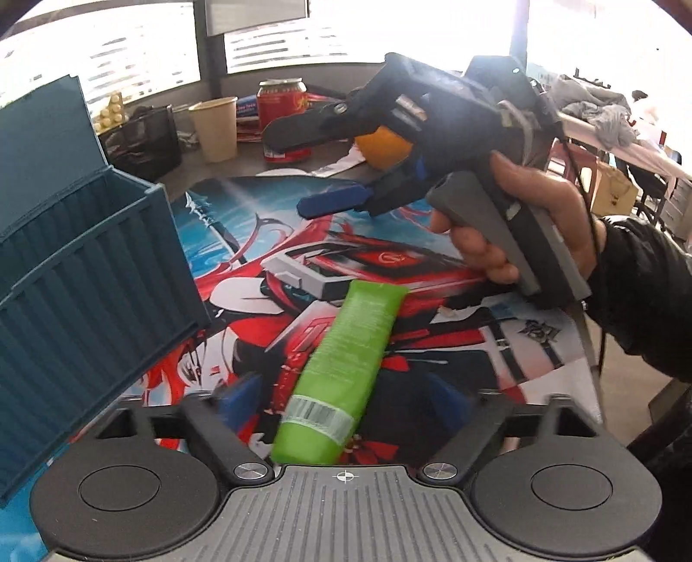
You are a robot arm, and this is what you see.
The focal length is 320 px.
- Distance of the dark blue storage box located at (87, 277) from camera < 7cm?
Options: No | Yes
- No
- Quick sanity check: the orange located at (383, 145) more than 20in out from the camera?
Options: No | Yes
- No
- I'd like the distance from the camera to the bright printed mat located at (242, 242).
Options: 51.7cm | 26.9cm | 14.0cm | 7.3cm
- 26.9cm
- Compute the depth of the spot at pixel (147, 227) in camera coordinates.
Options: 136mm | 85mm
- 136mm
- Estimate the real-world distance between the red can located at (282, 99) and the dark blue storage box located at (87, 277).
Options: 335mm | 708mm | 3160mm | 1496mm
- 335mm
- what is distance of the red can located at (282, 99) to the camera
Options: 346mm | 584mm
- 346mm
